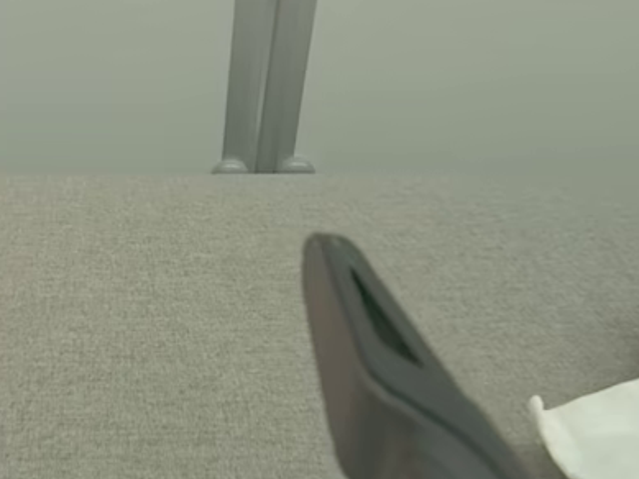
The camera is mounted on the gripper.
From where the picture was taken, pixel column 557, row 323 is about 0.380 m away.
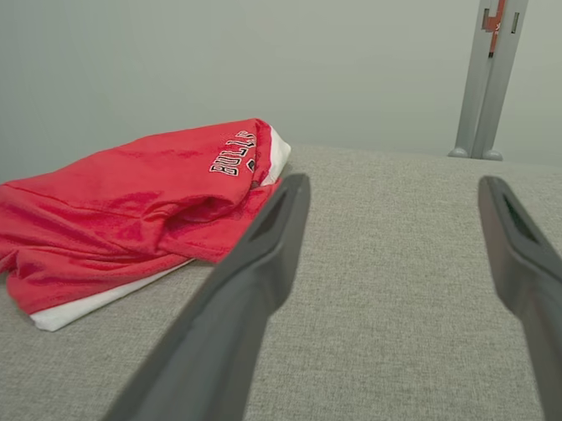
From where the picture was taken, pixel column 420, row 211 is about 0.342 m away.
